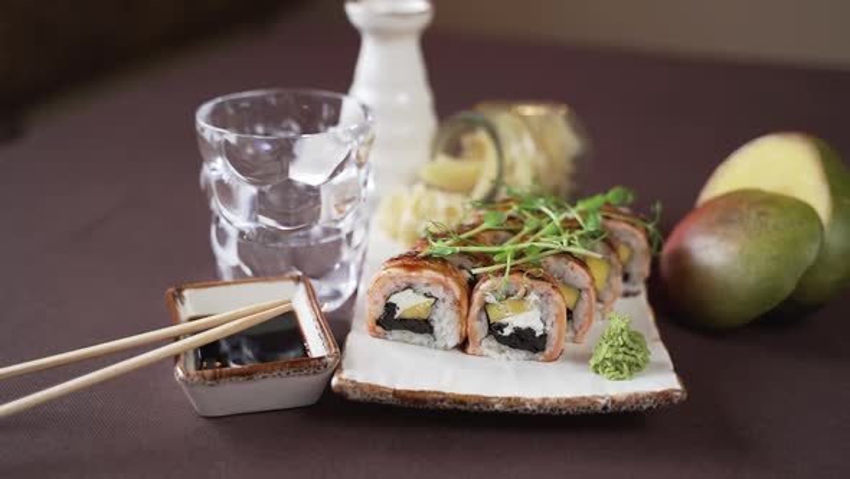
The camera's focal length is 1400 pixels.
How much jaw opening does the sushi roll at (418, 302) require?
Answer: about 4.4 cm
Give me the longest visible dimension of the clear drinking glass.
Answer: about 11.4 cm
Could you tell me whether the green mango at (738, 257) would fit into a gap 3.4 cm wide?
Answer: no
